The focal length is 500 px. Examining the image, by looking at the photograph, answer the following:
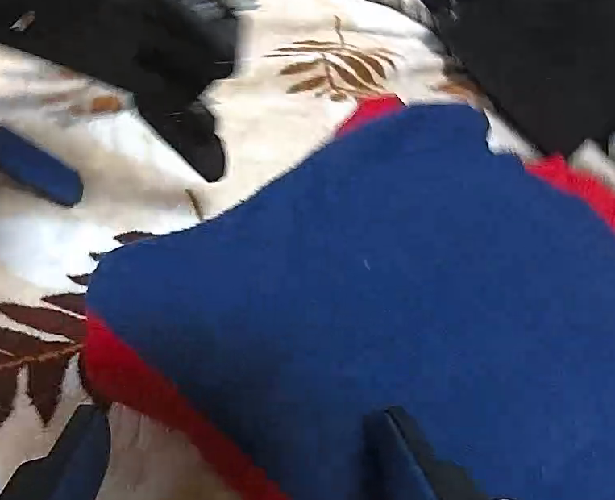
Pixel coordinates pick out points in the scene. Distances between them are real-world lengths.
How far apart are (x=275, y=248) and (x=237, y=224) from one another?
0.018 metres

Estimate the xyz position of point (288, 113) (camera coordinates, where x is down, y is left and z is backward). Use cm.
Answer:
(-8.5, 1.0, -30.2)

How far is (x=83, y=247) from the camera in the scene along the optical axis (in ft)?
0.606

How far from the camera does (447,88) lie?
16.41 inches

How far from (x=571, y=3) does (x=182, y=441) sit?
41.3cm

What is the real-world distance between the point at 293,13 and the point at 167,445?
415 millimetres

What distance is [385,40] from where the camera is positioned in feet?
1.488

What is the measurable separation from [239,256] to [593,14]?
0.361 m

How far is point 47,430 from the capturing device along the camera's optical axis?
5.10 inches

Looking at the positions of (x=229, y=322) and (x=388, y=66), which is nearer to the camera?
(x=229, y=322)

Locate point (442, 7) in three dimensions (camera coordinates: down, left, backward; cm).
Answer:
(-25.0, -14.6, -45.9)

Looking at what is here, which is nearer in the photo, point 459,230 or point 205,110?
point 205,110

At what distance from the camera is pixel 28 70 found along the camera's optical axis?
304 mm

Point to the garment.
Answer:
(471, 296)

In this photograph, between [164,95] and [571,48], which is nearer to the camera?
[164,95]

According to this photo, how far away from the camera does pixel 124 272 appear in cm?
14.4

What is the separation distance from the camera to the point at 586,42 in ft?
1.083

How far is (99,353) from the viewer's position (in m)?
0.128
